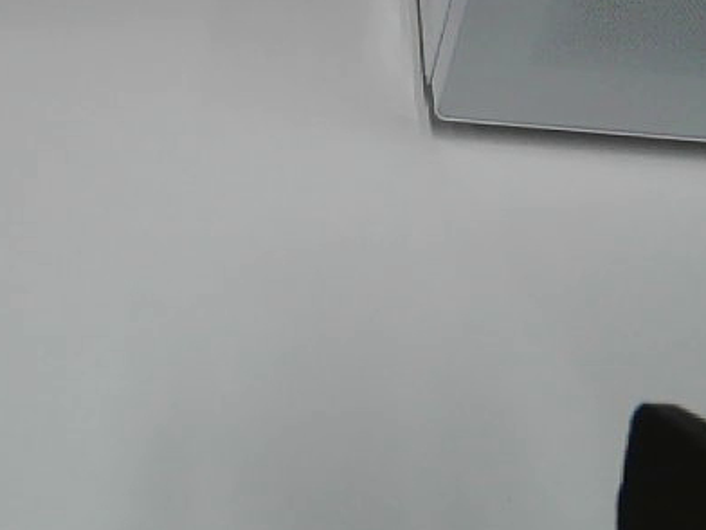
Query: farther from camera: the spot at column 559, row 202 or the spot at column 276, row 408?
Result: spot at column 559, row 202
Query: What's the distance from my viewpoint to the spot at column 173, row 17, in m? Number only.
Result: 0.580
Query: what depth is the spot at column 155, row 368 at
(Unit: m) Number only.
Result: 0.401
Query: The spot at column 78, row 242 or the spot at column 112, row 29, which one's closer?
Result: spot at column 78, row 242
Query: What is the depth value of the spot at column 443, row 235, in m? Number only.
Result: 0.476
